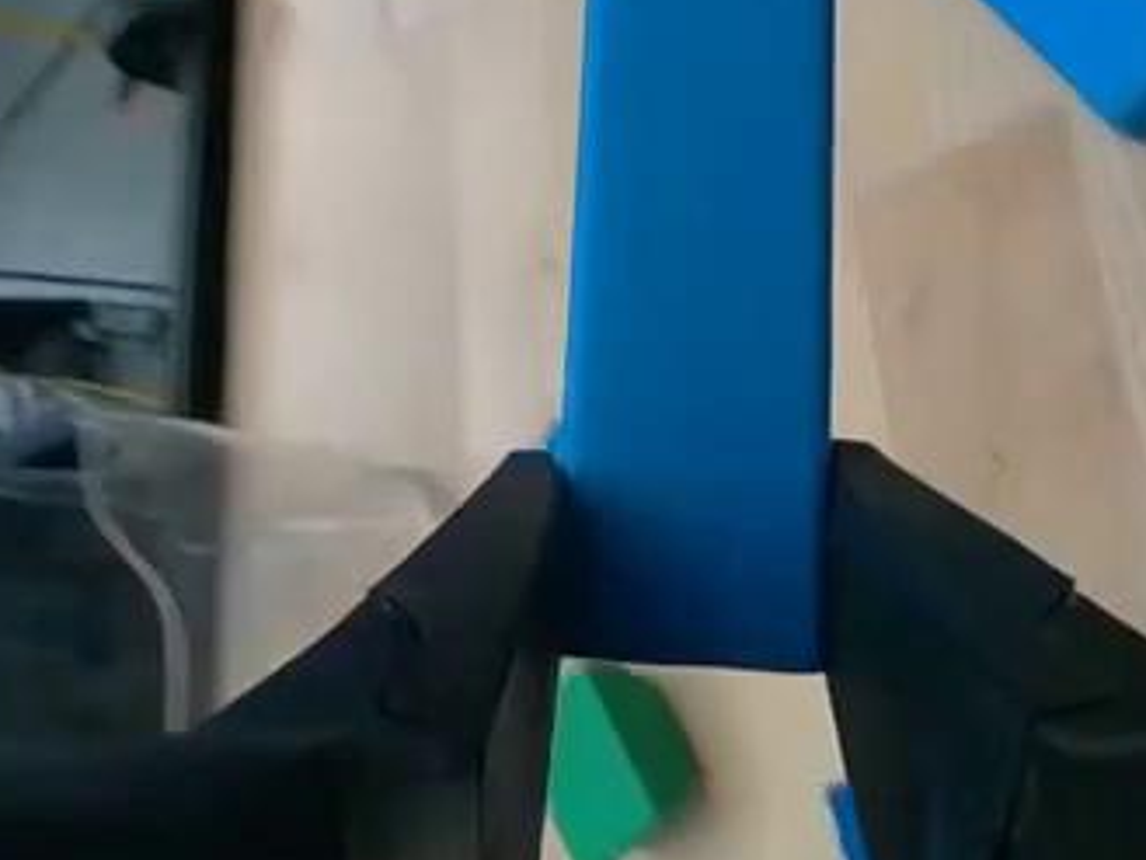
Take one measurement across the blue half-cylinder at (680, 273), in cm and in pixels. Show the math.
Actual size ≈ 2.3 cm
Opposite edges: (572, 271), (826, 276)
Size in pixels = sqrt((826 - 572)^2 + (276 - 271)^2) = 254 px
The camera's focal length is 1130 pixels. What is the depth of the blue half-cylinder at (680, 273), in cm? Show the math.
Depth = focal length * actual size / size in pixels = 1130 * 2.3 / 254 = 10.2 cm
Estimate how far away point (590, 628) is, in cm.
9.7
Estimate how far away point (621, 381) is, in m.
0.101
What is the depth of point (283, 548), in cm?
30.1
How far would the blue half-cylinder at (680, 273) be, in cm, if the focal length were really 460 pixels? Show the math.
Depth = focal length * actual size / size in pixels = 460 * 2.3 / 254 = 4.2 cm
